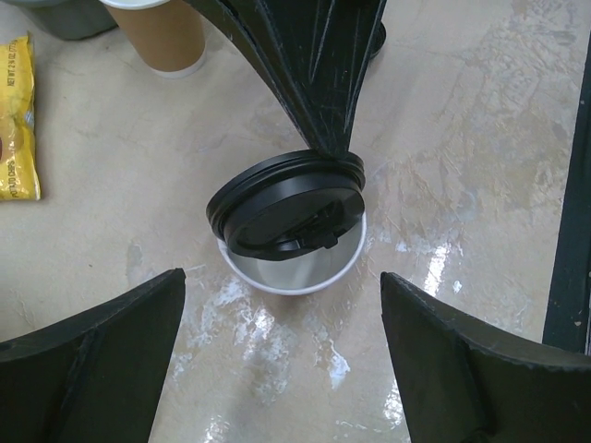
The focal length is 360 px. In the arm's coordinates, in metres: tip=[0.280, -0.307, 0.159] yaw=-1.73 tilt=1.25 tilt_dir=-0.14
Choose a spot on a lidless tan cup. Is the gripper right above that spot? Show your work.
Lidless tan cup: at (164, 37)
Where the gripper would land: (300, 328)
Offset right in the image: about -0.117 m
Offset up in the image: about 0.245 m
Image right, in the arm's axes = (cos(yaw), sin(yaw)) = (cos(-1.73), sin(-1.73)) = (-0.159, -0.987)
Image up, in the arm's axes = (-sin(yaw), cos(yaw)) = (0.987, -0.159)
Move = offset right * image right + offset up * image up = -0.117 * (-0.159, -0.987) + 0.245 * (0.987, -0.159) = (0.260, 0.077) m
Goal = tip + move = (0.280, -0.307) + (0.260, 0.077) = (0.540, -0.230) m
Length of the move = sqrt(0.260^2 + 0.077^2) = 0.271 m
Lined up (within 0.02 m)? 0.271 >= 0.02, so no
